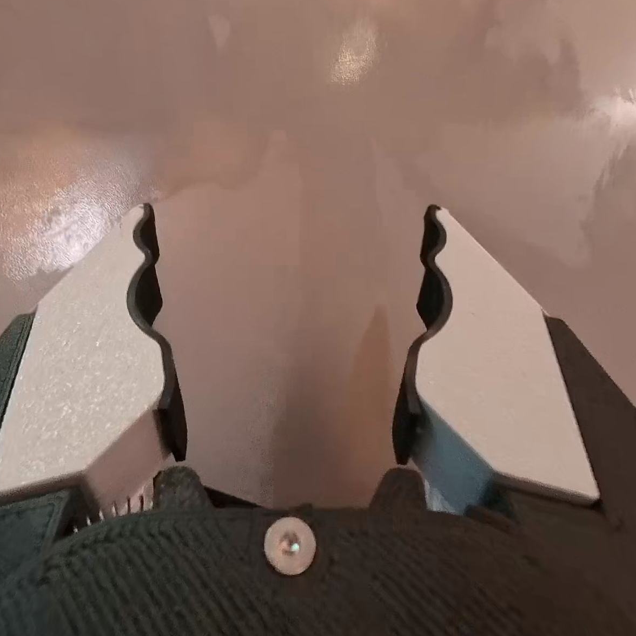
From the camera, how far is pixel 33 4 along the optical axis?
15.1cm

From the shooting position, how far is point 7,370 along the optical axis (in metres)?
0.07

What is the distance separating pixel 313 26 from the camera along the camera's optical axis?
21.6cm

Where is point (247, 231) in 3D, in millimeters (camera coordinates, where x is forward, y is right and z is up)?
(170, -29, 37)

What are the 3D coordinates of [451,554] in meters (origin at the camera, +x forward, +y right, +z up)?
(0.056, 0.015, -0.025)

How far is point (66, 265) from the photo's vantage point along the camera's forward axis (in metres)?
0.14

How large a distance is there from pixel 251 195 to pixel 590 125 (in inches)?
10.85

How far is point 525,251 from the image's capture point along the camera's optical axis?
24.0 centimetres

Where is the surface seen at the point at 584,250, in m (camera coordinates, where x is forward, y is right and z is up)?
(0.263, 0.154, 0.044)

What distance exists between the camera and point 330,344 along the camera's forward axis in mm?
175

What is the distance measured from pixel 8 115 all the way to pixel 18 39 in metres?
0.04

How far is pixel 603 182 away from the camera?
29.2 centimetres

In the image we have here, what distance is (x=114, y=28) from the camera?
0.16m

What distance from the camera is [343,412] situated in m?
0.17
